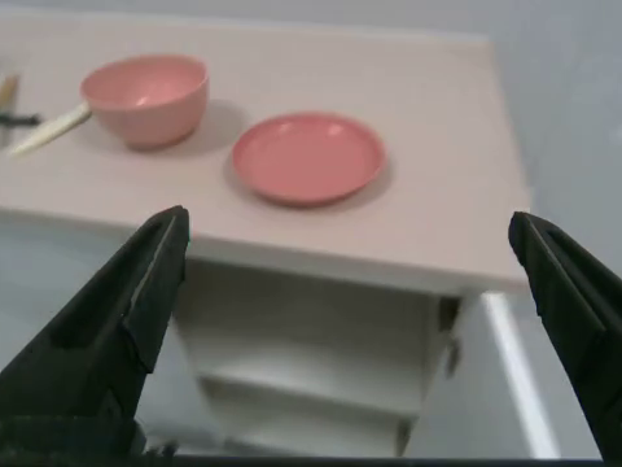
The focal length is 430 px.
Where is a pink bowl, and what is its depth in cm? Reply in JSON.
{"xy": [145, 91], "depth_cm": 55.6}
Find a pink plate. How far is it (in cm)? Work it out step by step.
Position in the image: (310, 156)
Opposite edges: (233, 159), (384, 159)
Apparent span = 384 - 233 = 151 px
True span ≈ 16.7 cm
Depth = focal length * true span / apparent span = 430 * 16.7 / 151 = 47.6 cm
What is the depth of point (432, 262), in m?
0.384
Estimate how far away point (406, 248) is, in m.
0.395
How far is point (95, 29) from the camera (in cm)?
80.9
